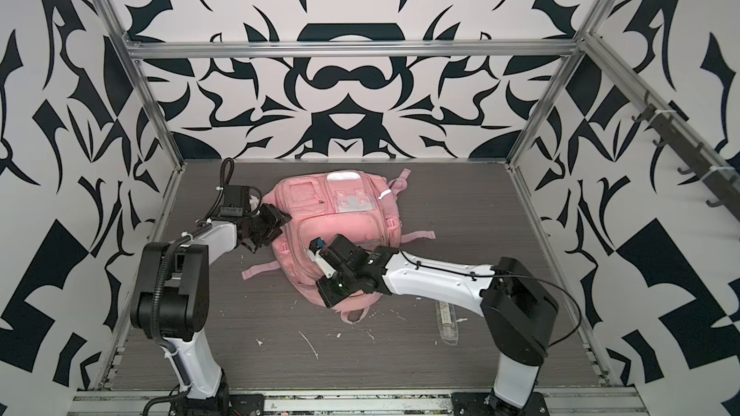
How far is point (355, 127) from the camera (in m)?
1.19
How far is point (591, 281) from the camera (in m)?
0.92
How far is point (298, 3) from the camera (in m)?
0.88
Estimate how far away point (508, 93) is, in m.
1.09
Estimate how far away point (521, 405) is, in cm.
62.5
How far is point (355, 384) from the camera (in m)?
0.80
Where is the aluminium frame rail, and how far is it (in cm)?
(98, 414), 76.6 cm
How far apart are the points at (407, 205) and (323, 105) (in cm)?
41.4
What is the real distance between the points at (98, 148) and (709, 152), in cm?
126.2
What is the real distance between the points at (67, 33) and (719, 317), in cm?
137.2
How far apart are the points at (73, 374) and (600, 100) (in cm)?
139.5
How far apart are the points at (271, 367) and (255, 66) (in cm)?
79.8
